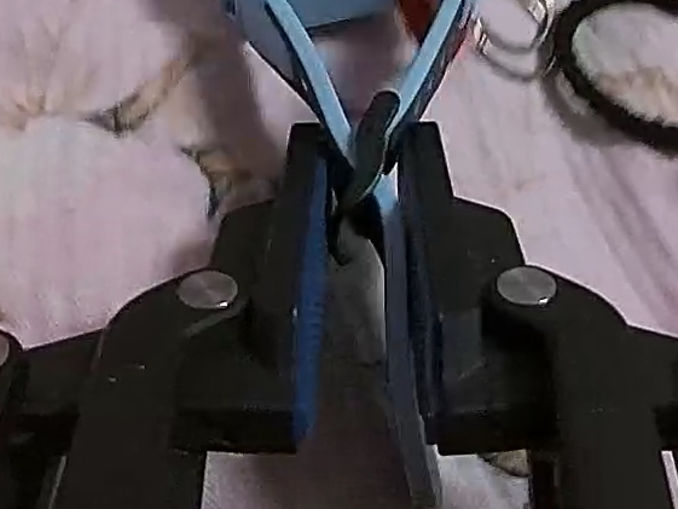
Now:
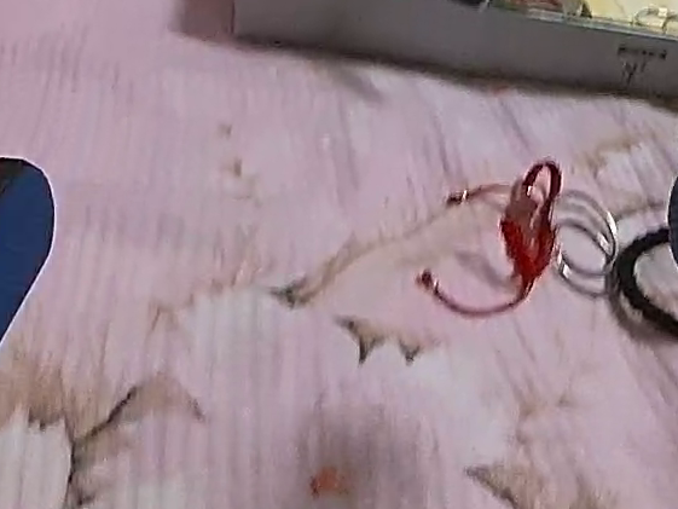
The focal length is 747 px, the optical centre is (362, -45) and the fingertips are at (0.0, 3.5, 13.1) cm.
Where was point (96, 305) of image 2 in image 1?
out of view
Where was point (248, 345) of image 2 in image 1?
[58, 200]
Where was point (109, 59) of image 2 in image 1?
out of view
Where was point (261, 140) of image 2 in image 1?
out of view
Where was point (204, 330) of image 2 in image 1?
[1, 185]
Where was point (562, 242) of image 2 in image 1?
[482, 8]
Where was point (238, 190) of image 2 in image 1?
out of view
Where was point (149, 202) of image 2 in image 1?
out of view
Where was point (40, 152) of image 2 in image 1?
out of view
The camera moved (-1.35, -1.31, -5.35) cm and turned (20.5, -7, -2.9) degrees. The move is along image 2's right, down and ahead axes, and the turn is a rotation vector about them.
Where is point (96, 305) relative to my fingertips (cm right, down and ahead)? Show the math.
In image 1: out of view, so can't triangulate
Depth ≈ 13.9 cm
Right of the camera ≈ -5.7 cm
Down from the camera ≈ 7.4 cm
Offset = (right, down, depth) − fingertips = (-5.7, 7.4, 13.9) − (0.0, 3.5, 13.1) = (-5.7, 3.9, 0.8) cm
Between the fingers? no
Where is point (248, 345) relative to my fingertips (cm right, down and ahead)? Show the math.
In image 1: (58, 200)
Lens distortion: too large to triangulate
Depth ≈ 14.2 cm
Right of the camera ≈ -2.4 cm
Down from the camera ≈ 8.3 cm
Offset = (right, down, depth) − fingertips = (-2.4, 8.3, 14.2) − (0.0, 3.5, 13.1) = (-2.4, 4.8, 1.1) cm
Between the fingers? no
